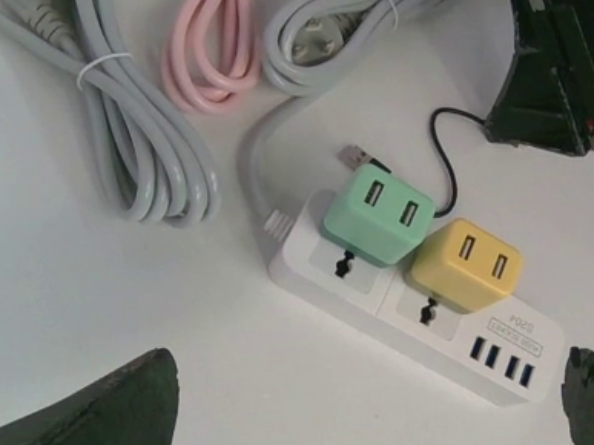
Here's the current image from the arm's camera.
Tell me which of the white power strip at x=496, y=349 and the green plug at x=379, y=212 is more distant from the lens.
1: the green plug
2: the white power strip

2

Give your best guess for how wide the green plug at x=379, y=212 is.
1: 1.8 cm
2: 4.2 cm
3: 2.8 cm

2

Where along the depth axis is the yellow plug at x=465, y=272, counting from the camera?
1: 21.2 cm
2: 41.6 cm
3: 29.7 cm

3

